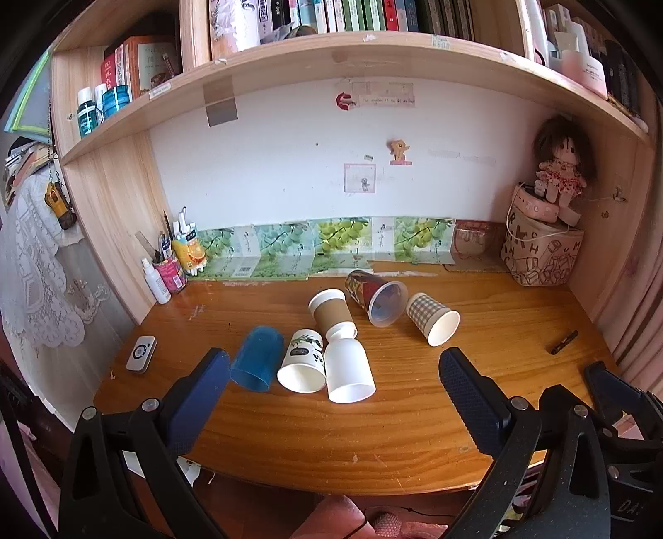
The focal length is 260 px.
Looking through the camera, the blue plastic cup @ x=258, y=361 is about 36 centimeters away.
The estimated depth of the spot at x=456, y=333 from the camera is 42 centimeters.
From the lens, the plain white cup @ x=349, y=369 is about 34 centimeters away.
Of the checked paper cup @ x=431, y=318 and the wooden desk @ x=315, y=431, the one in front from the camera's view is the wooden desk.
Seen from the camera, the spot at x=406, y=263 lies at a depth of 61 centimeters.
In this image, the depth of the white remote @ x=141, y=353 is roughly 41 centimeters.
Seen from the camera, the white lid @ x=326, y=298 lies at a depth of 45 centimeters.
